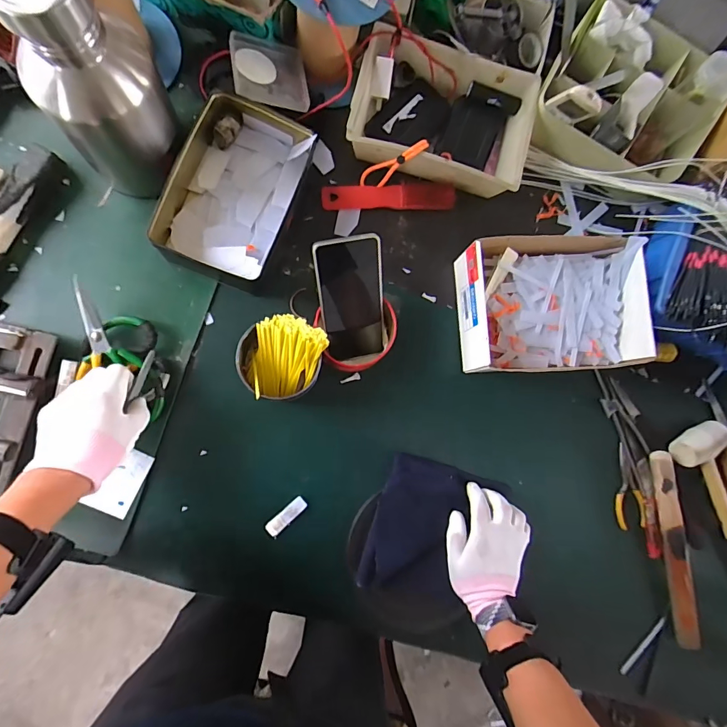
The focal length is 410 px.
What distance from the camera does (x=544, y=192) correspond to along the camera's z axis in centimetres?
63.2

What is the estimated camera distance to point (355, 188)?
1.905 feet

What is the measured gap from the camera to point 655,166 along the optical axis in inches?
23.52

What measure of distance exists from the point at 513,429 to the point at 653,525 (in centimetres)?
25.6

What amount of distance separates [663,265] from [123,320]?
729mm

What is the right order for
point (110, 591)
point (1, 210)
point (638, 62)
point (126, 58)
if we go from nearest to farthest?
point (126, 58) → point (1, 210) → point (638, 62) → point (110, 591)

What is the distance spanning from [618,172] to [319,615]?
0.77m

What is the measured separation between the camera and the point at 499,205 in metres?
0.62

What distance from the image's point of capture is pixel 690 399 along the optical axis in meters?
0.63

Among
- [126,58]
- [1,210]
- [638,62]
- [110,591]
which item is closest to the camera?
[126,58]

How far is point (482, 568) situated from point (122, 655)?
1.25 metres

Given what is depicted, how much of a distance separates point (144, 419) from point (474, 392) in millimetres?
429

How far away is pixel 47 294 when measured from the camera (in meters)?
0.52

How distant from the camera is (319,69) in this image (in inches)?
22.05

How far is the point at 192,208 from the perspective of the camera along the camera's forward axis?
53.4cm

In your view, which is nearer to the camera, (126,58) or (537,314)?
(126,58)

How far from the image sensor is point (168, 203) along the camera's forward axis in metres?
0.50

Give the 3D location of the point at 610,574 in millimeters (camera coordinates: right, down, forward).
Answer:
(372, 318, 614)

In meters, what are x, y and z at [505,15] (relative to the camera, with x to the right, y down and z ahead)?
(0.206, -0.505, 0.593)

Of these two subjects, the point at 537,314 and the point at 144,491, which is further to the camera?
the point at 537,314

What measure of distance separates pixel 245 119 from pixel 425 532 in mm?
607

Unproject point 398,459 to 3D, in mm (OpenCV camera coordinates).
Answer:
(46, 129, 545)
